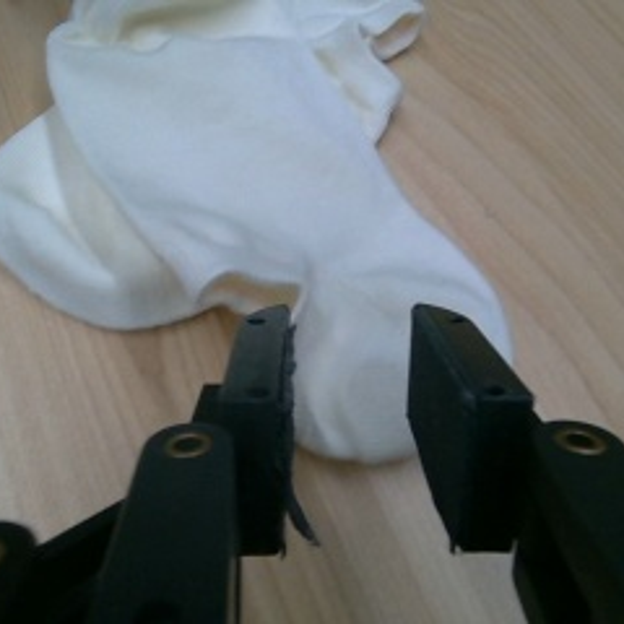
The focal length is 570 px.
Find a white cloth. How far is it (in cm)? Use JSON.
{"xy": [191, 193], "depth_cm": 14.6}
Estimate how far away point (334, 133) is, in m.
0.167
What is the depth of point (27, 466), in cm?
12.9
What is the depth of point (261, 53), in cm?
17.4
